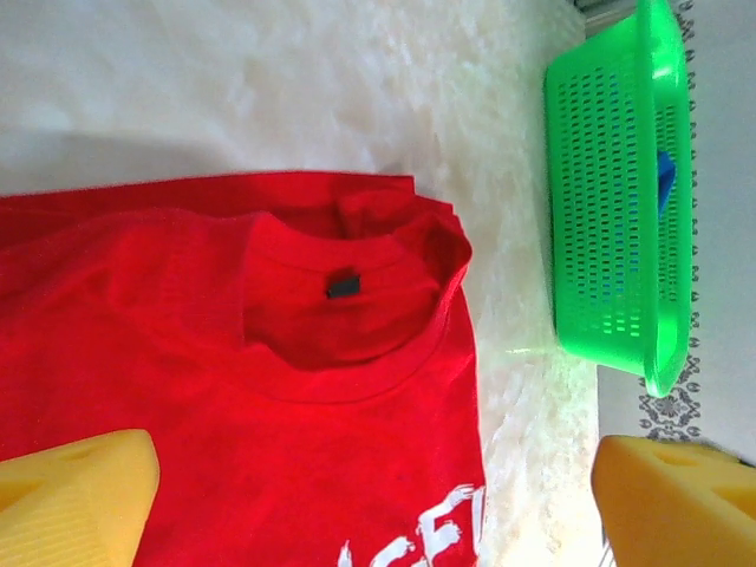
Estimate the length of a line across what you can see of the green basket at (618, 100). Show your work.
Real size ≈ 30.9 cm
Edge pixels: (614, 26), (629, 371)
Size in the image = √((629 - 614)² + (371 - 26)²) = 345 px
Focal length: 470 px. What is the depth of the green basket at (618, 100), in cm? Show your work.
Distance from the camera = focal length × real size / size in the image = 470 × 30.9 / 345 = 42.1 cm
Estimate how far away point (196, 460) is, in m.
0.165
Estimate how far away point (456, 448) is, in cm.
28.0
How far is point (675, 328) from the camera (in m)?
0.572
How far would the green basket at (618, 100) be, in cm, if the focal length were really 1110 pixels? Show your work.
Distance from the camera = focal length × real size / size in the image = 1110 × 30.9 / 345 = 99.4 cm
